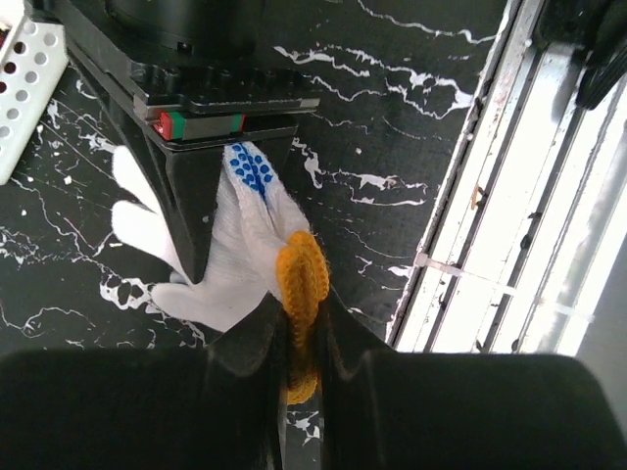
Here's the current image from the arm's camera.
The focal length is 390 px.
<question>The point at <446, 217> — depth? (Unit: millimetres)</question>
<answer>224 millimeters</answer>
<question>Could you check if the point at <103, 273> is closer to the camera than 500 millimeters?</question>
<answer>yes</answer>
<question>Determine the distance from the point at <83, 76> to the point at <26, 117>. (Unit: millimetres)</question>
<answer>159 millimeters</answer>
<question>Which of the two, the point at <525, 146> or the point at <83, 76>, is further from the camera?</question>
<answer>the point at <525, 146></answer>
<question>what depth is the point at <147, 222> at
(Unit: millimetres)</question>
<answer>229 millimeters</answer>
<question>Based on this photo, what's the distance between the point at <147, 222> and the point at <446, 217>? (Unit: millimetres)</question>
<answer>177 millimeters</answer>
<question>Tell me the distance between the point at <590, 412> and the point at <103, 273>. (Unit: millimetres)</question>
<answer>302 millimeters</answer>
